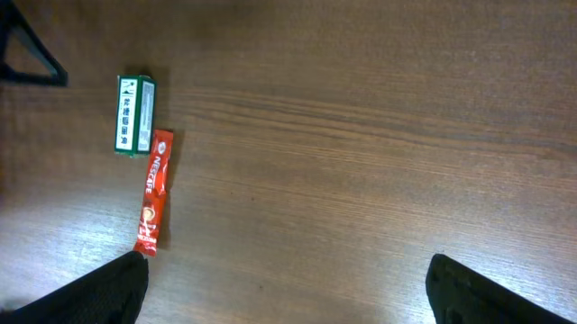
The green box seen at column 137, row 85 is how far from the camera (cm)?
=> around 34.1 cm
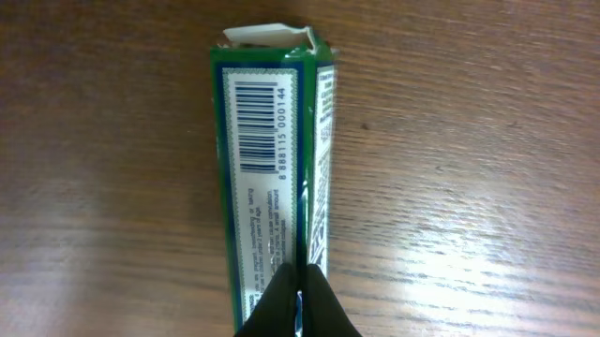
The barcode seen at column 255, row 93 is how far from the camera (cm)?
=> around 7.5 cm
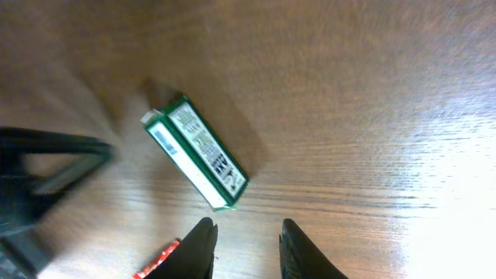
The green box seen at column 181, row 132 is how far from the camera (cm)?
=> around 19.3 cm
